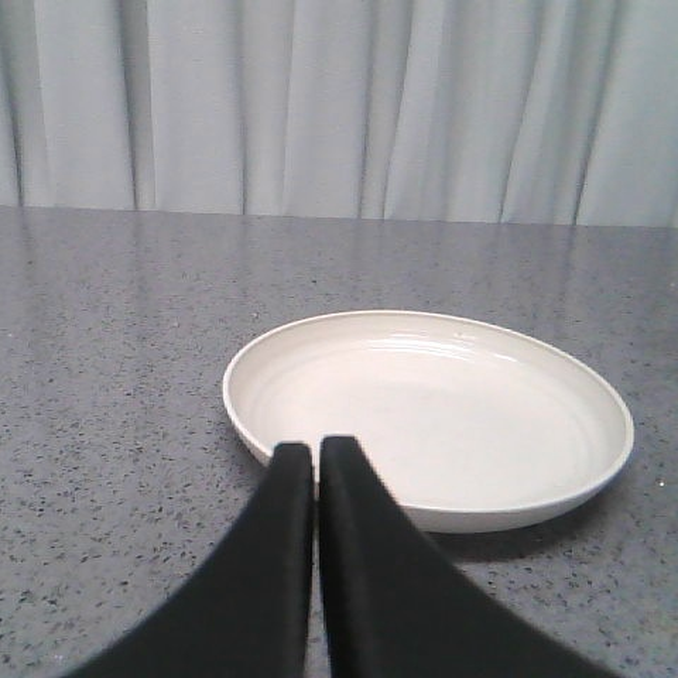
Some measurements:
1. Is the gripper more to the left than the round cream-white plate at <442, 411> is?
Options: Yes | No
Yes
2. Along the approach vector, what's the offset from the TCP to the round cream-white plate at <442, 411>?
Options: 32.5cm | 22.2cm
22.2cm
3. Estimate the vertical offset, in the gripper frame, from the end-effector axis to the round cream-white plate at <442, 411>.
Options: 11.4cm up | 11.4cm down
11.4cm down
